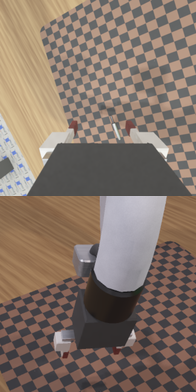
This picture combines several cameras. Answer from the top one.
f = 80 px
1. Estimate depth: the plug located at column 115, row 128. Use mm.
172 millimetres
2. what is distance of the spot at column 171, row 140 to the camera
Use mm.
160 millimetres
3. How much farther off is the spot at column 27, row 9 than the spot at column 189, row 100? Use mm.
54 millimetres
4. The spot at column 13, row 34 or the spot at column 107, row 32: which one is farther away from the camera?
the spot at column 13, row 34
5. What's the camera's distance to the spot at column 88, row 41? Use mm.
177 millimetres
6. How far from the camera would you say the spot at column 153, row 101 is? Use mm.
161 millimetres
